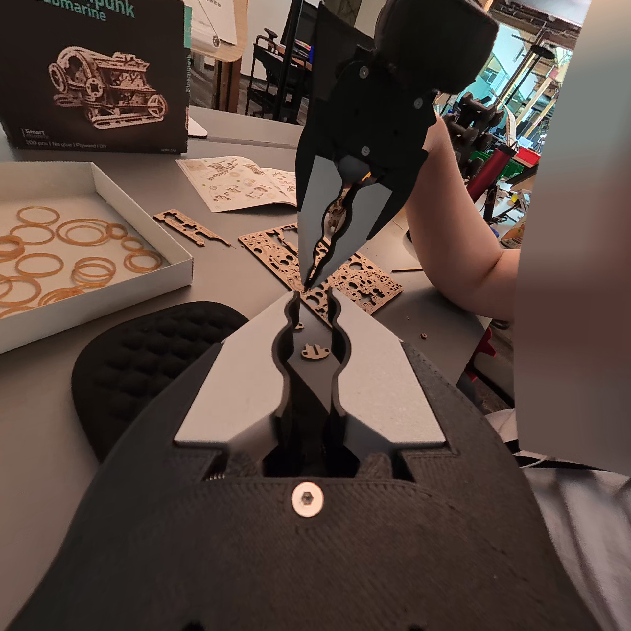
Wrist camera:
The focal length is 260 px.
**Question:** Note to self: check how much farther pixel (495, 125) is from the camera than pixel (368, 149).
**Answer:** I'd say 877 millimetres.

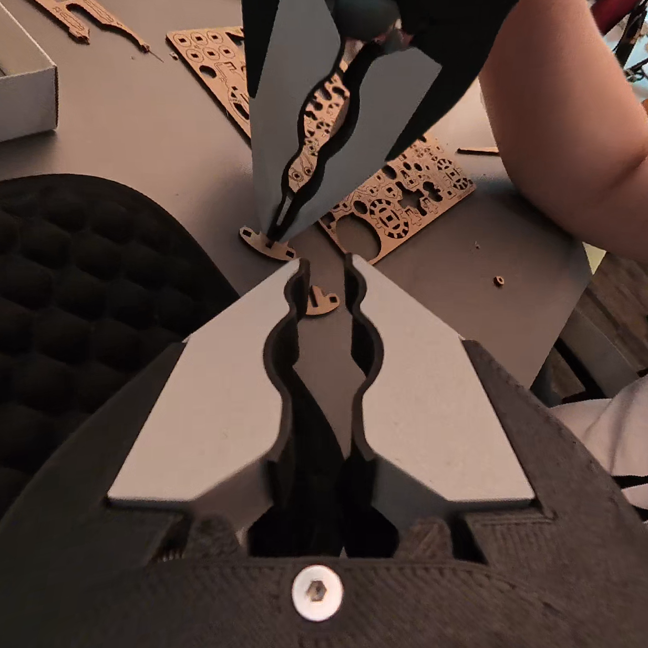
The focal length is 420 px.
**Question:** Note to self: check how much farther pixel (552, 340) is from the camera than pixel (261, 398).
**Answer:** I'd say 220 millimetres.

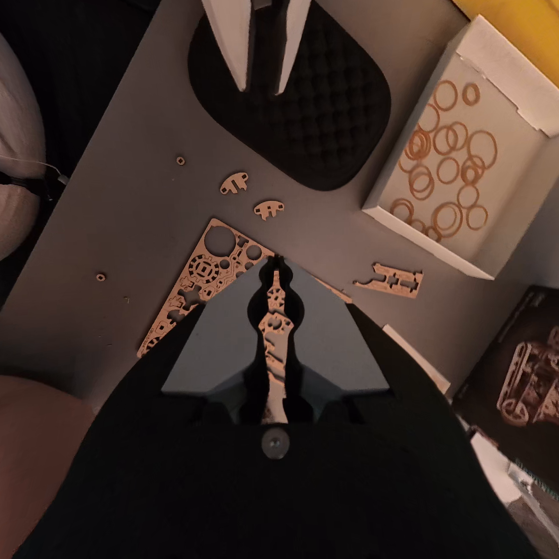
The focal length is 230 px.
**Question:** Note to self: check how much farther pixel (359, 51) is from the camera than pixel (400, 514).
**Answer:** I'd say 172 millimetres.

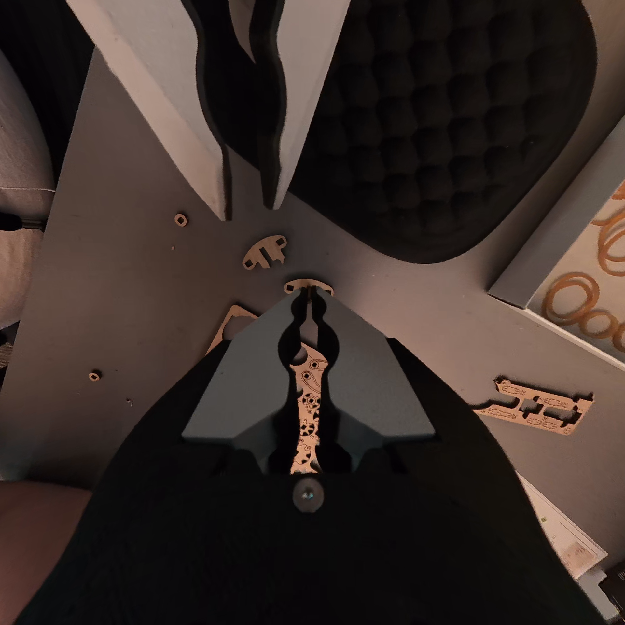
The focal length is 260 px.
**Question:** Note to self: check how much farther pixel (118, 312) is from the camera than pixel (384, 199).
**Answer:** I'd say 46 millimetres.

